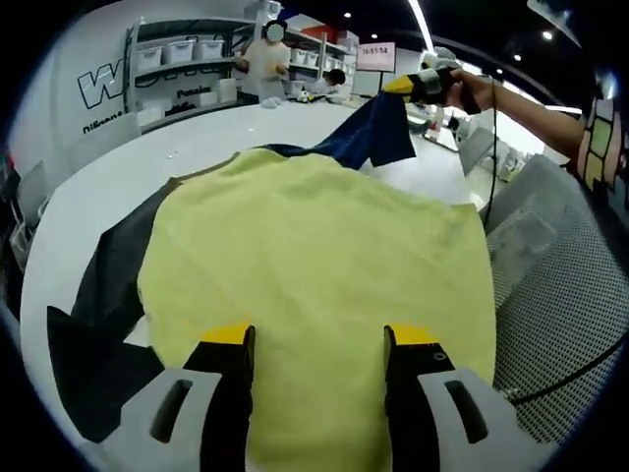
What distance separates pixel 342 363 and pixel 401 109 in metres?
0.344

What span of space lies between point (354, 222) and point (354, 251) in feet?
0.138

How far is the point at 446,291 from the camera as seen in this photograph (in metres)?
0.156

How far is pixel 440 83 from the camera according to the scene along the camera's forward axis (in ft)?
0.741

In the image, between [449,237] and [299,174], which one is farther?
[299,174]

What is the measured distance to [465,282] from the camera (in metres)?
0.163

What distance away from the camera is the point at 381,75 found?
1676mm

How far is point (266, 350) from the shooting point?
0.364 ft

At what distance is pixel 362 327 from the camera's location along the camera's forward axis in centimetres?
13.0

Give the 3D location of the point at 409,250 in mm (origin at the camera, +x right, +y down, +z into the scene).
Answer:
(88, 14, 190)

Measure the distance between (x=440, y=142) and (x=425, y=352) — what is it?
2.975ft

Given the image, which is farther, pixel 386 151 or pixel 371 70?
pixel 371 70

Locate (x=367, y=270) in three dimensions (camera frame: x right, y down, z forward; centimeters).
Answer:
(3.9, 2.9, 16.7)

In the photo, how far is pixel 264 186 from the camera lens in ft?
0.808

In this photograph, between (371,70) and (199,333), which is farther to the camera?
(371,70)

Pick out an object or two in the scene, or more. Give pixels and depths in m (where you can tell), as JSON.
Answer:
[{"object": "white table", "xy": [128, 167]}, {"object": "dark template sheet", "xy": [103, 295]}, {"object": "black cable", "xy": [494, 146]}, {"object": "yellow garment", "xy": [314, 256], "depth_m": 0.174}]

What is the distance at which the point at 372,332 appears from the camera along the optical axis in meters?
0.127

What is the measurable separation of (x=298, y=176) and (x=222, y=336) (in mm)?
212
